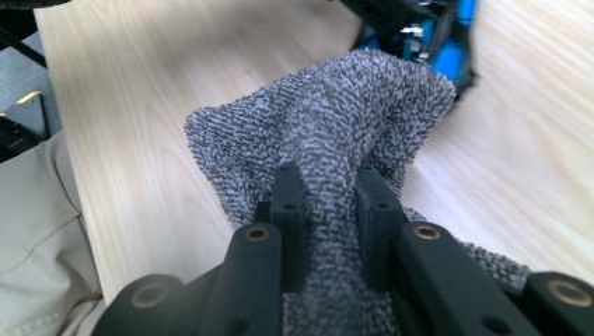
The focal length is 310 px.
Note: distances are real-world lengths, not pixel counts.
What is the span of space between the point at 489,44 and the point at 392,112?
134mm

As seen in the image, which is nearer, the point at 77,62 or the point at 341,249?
the point at 341,249

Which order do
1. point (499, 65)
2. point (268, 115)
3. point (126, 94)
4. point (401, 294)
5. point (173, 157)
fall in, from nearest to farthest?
point (401, 294), point (268, 115), point (499, 65), point (173, 157), point (126, 94)

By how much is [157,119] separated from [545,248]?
24.7 centimetres

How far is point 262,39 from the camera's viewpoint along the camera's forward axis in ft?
0.754

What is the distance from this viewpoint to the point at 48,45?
0.967 ft

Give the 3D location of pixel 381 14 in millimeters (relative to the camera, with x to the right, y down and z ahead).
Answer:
(43, -78, 154)

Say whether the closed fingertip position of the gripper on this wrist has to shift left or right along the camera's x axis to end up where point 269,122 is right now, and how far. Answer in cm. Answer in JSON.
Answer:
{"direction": "left", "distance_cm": 1.8}

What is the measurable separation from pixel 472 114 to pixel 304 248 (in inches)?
5.79

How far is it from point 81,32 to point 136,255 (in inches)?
9.23

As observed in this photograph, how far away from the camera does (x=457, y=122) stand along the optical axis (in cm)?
17.3

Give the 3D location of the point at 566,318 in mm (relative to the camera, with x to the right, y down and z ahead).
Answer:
(42, 23, 47)

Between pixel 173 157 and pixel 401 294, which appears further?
pixel 173 157

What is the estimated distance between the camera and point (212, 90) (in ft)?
0.734

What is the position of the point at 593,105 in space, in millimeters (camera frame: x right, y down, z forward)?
(156, -32, 159)

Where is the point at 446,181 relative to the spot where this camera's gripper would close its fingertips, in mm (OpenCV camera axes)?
(71, 1, 50)

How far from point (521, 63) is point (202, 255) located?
0.716 ft

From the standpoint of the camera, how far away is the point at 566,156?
153 mm

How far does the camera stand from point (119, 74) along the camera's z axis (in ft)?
0.833

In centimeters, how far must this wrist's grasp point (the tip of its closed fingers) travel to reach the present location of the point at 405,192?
7.4

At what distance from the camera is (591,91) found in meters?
0.161

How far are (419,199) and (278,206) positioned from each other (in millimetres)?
116

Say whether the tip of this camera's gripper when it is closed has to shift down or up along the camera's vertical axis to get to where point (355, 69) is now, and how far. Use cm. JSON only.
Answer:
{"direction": "up", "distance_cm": 3.8}

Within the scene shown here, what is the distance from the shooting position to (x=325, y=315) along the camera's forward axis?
0.071m

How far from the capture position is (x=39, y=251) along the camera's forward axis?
0.279 meters

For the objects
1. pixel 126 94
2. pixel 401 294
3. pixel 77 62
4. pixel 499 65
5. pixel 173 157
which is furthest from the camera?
pixel 77 62

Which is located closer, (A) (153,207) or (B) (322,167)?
(B) (322,167)
